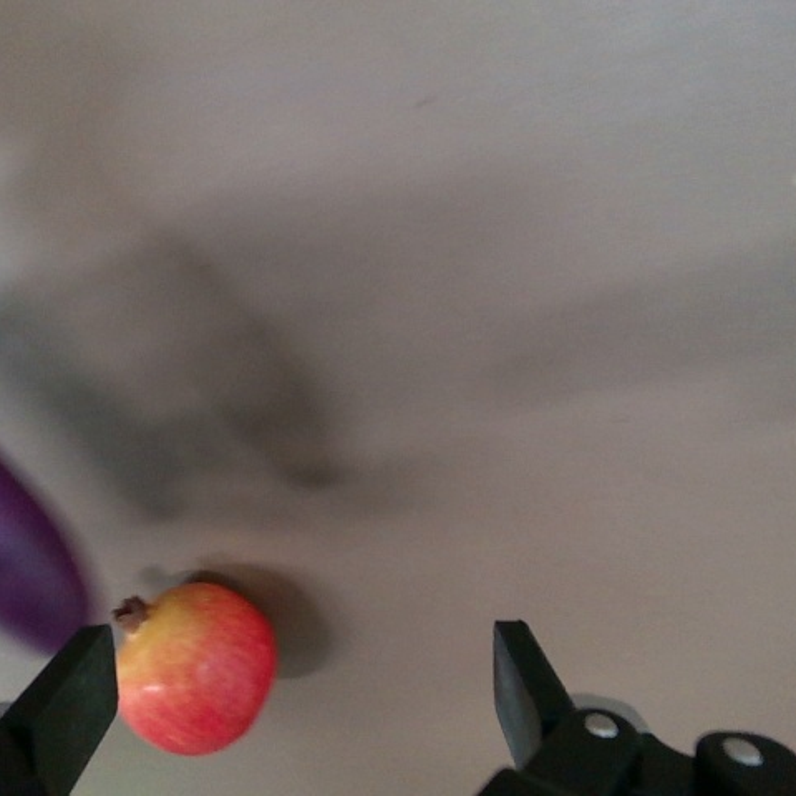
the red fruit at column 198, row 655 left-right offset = left by 5.3 cm
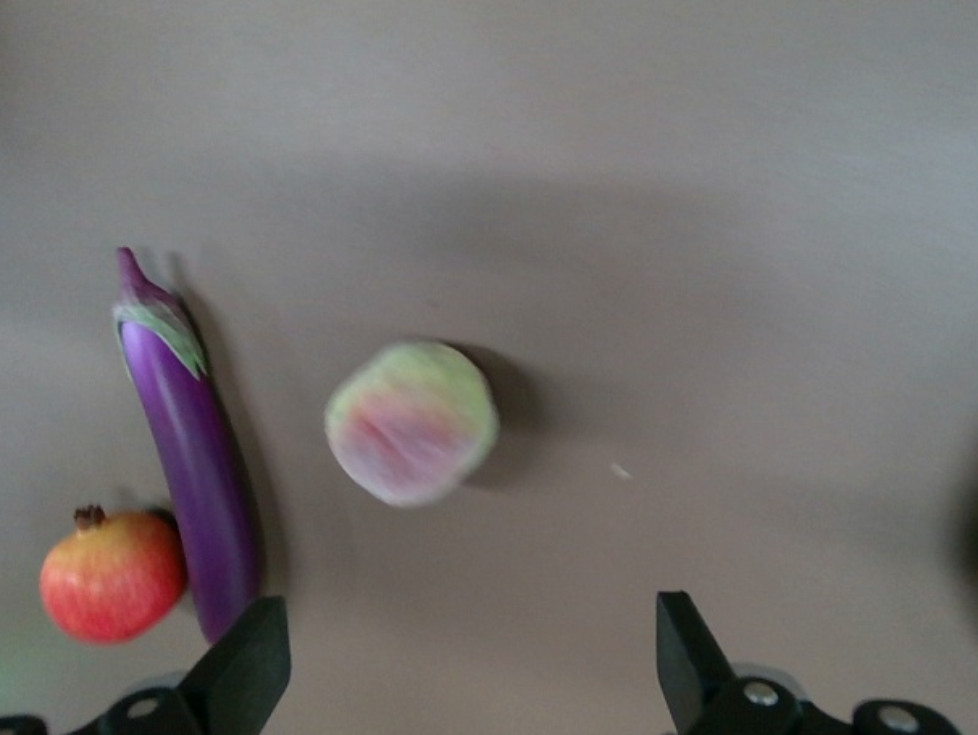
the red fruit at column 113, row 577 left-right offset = left by 21.8 cm
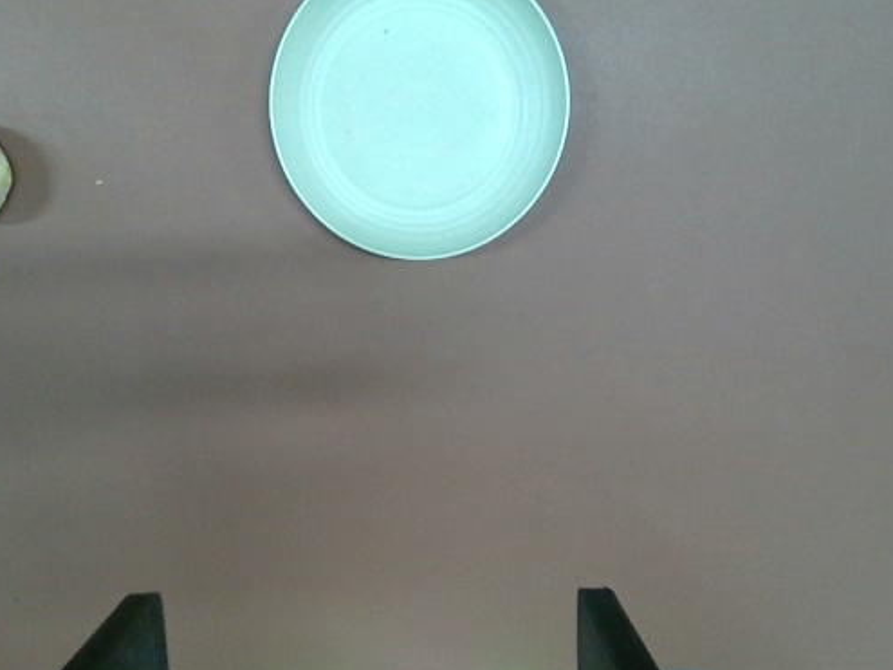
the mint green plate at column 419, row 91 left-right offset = right by 1.6 cm
